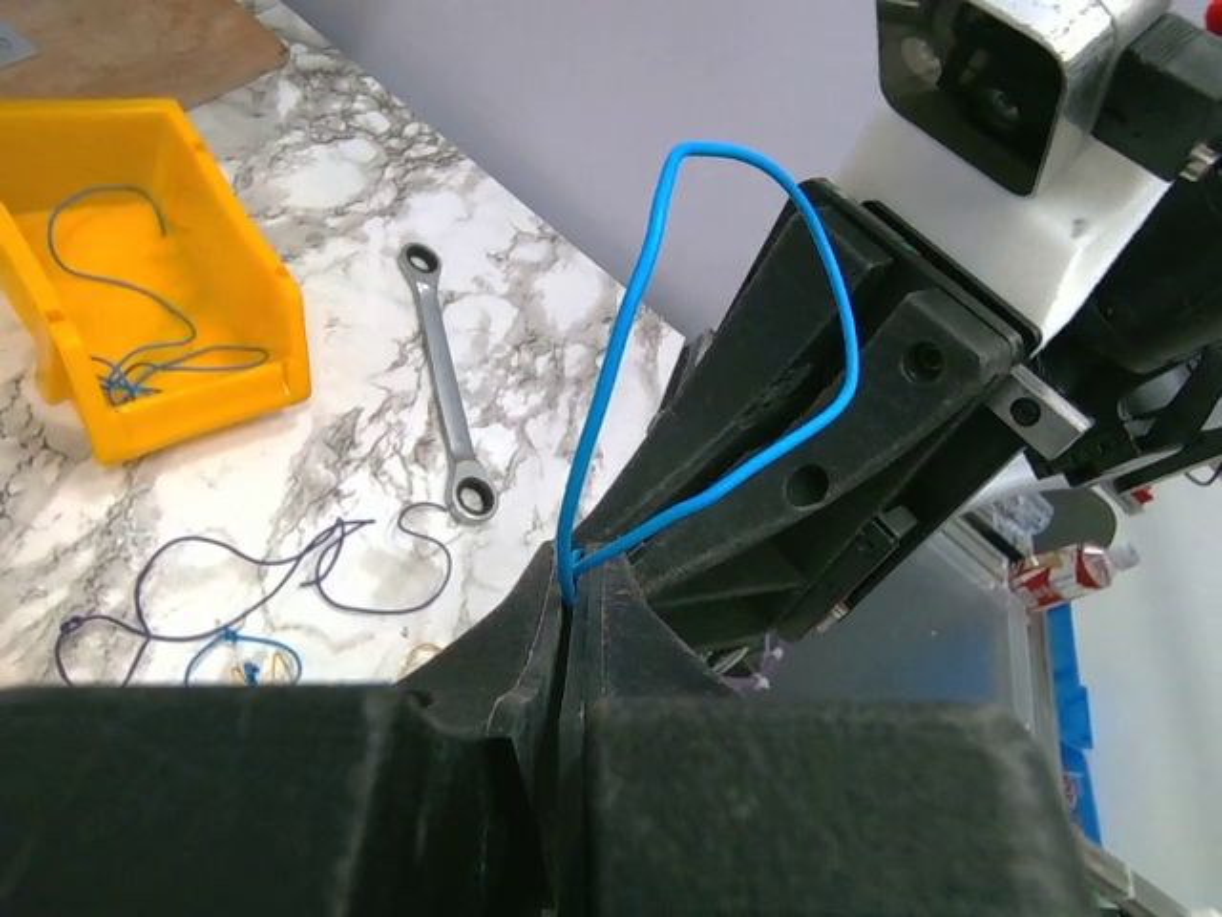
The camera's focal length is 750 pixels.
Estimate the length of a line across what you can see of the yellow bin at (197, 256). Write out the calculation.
Physical size ≈ 18.3 cm
Edge pixels: (85, 102), (200, 432)
Apparent size = √((200 − 85)² + (432 − 102)²) = 349 px
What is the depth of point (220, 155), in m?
0.523
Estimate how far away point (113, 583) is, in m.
0.377
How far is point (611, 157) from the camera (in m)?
0.671
